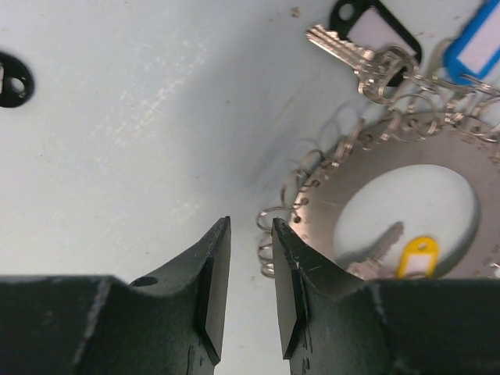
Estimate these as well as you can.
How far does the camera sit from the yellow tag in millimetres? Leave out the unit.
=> 190
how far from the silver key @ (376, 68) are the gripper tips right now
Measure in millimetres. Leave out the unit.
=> 92
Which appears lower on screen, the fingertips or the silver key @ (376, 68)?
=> the fingertips
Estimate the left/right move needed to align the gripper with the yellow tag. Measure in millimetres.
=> 105 right
